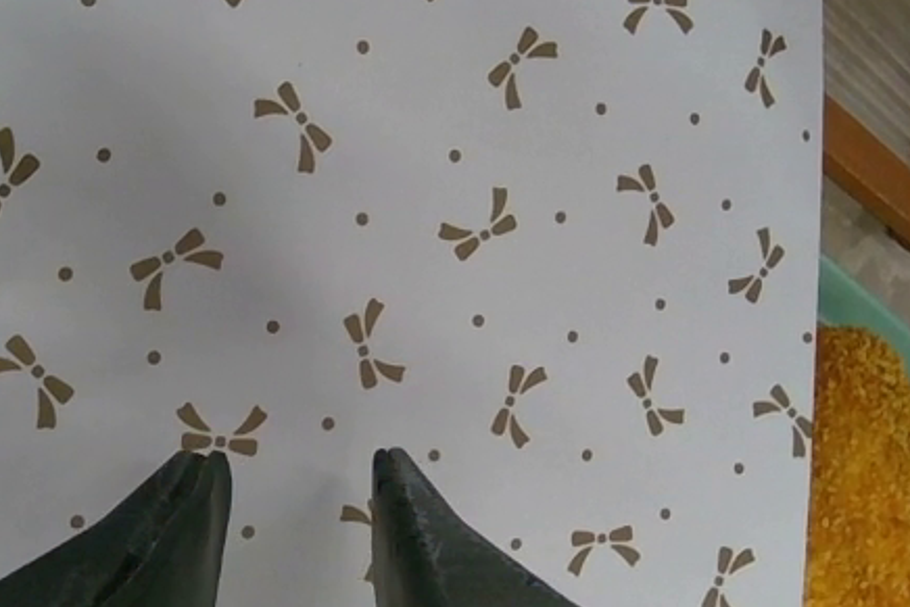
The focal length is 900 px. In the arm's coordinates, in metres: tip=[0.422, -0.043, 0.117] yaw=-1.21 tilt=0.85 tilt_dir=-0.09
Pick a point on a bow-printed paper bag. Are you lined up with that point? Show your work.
Bow-printed paper bag: at (251, 134)
Where the gripper would land, going straight down: (234, 429)
Offset right in the picture ≈ 0.003 m
Offset up in the picture ≈ 0.057 m
Picture right, in the arm's axes = (cos(yaw), sin(yaw)) = (cos(-1.21), sin(-1.21)) = (0.353, -0.936)
Picture up, in the arm's axes = (-sin(yaw), cos(yaw)) = (0.936, 0.353)
Move = offset right * picture right + offset up * picture up = 0.003 * (0.353, -0.936) + 0.057 * (0.936, 0.353) = (0.054, 0.017) m
New position = tip + move = (0.422, -0.043) + (0.054, 0.017) = (0.476, -0.026) m
Length of the move = sqrt(0.054^2 + 0.017^2) = 0.057 m
Lined up (within 0.02 m)? 0.057 >= 0.02, so no
